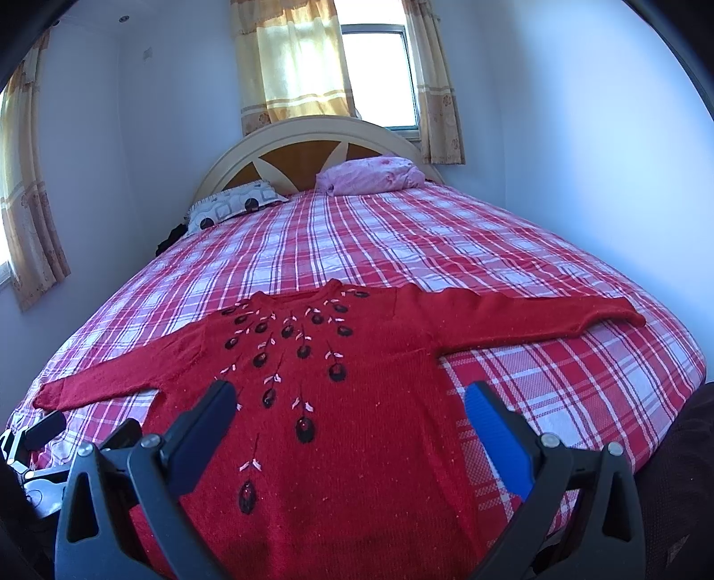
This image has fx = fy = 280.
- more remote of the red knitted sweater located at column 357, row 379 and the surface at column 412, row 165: surface at column 412, row 165
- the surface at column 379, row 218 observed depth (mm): 884
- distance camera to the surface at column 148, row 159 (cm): 145.6
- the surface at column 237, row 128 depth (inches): 59.5
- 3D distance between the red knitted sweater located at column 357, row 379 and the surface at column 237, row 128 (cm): 196.9
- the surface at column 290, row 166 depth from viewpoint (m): 1.670
